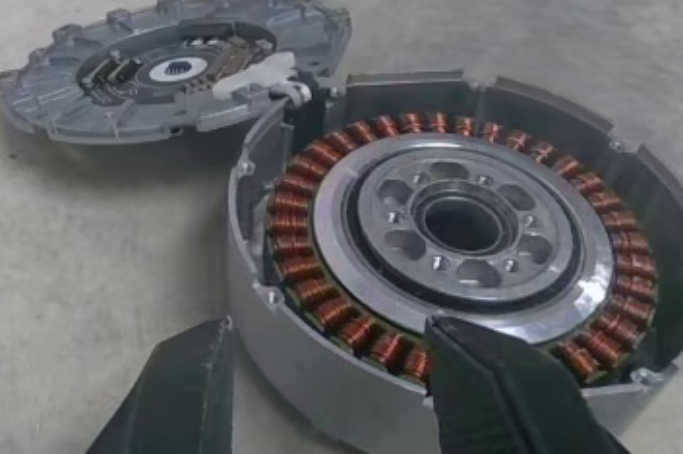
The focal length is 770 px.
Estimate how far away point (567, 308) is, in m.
0.110
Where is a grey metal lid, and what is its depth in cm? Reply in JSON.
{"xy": [132, 78], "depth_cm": 16.1}
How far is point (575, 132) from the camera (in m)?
0.141
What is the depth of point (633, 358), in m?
0.109
